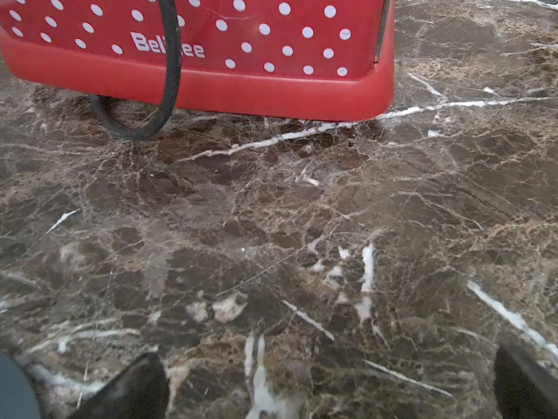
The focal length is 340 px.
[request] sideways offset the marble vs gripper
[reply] left 0.5 cm
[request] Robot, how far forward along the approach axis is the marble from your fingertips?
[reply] 7.9 cm
